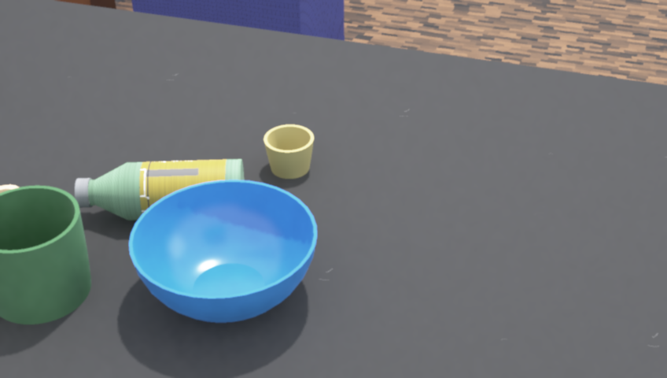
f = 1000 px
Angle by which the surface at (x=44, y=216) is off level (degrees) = 89
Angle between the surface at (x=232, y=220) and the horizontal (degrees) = 58
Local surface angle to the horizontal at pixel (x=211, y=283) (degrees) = 0
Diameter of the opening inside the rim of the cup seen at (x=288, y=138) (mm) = 47
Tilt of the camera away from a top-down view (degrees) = 54
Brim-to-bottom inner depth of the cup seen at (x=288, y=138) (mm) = 36
